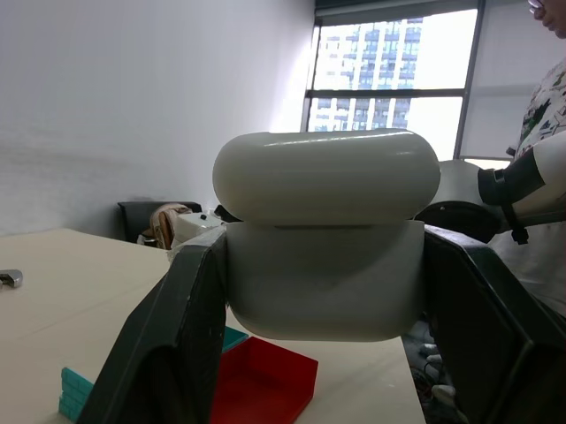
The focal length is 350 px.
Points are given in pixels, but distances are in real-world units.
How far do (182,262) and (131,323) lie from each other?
1.7cm

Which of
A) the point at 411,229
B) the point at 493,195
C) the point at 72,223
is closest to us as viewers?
the point at 411,229

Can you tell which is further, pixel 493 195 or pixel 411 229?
pixel 493 195

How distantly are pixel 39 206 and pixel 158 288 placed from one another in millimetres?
996

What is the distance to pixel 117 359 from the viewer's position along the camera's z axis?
0.197 ft

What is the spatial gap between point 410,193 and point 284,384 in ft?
0.996

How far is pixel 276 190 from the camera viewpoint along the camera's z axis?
7.9 centimetres

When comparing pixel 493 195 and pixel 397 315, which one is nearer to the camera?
pixel 397 315

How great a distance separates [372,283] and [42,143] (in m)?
1.030

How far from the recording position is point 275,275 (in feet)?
0.292

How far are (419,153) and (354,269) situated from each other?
3.2 cm

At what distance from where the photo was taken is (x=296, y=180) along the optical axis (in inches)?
3.08

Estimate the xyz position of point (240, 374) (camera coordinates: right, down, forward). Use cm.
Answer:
(-3.6, 15.6, 33.9)

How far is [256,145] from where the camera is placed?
0.269ft

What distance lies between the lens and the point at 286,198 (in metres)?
0.080

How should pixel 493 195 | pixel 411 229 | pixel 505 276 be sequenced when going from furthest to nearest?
pixel 493 195 → pixel 411 229 → pixel 505 276

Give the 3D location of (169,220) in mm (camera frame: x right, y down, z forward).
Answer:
(-351, 16, 1124)

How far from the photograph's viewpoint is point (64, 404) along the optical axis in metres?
0.262

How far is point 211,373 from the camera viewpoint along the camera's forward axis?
0.075 m

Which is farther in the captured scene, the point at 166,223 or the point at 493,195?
the point at 166,223

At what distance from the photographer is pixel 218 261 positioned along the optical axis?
0.087 metres

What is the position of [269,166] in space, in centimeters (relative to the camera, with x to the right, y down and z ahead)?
(-0.2, -1.1, 7.9)
